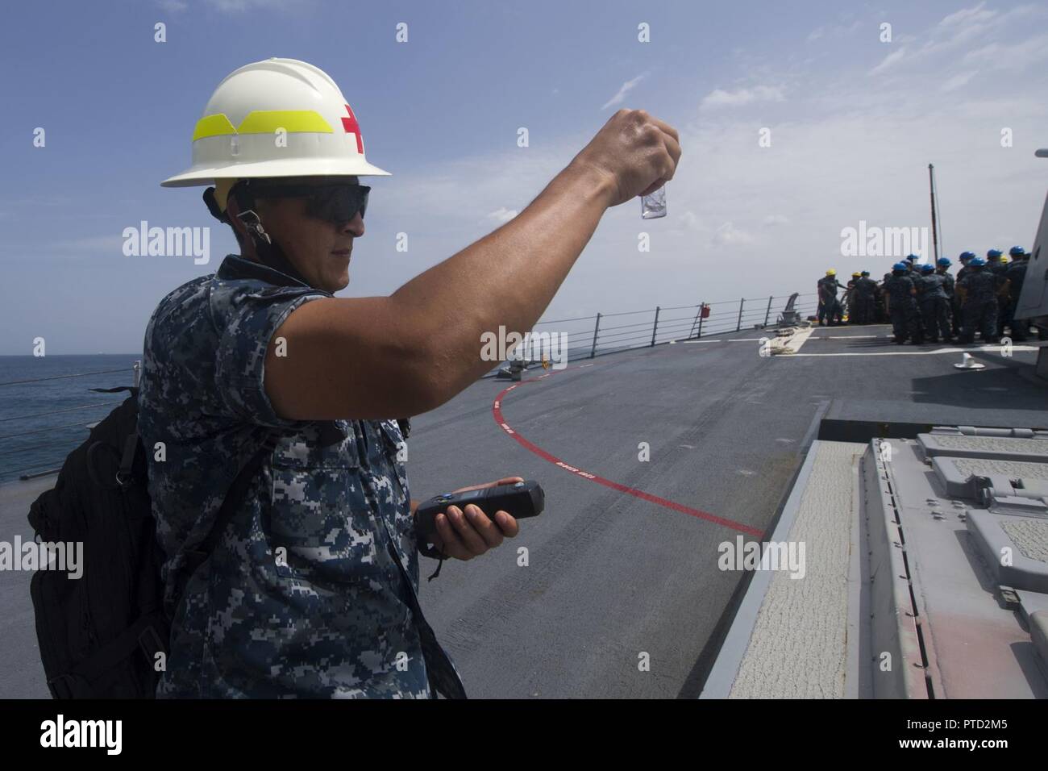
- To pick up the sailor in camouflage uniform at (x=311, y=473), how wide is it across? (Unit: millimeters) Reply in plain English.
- The sailor in camouflage uniform at (x=311, y=473) is roughly 487 mm across.
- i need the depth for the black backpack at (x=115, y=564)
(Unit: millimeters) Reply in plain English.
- The camera sees the black backpack at (x=115, y=564) at a depth of 1048 mm.
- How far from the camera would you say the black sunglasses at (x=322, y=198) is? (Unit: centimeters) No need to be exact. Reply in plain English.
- The black sunglasses at (x=322, y=198) sits 103 cm from the camera.
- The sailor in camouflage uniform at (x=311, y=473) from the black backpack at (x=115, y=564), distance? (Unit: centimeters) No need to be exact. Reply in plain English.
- The sailor in camouflage uniform at (x=311, y=473) and the black backpack at (x=115, y=564) are 33 cm apart.
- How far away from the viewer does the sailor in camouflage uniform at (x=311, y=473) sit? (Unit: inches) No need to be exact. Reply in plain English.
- In camera coordinates, the sailor in camouflage uniform at (x=311, y=473) has a depth of 38 in.
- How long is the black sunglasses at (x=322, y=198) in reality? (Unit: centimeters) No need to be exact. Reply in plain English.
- The span of the black sunglasses at (x=322, y=198) along its longest direction is 16 cm.
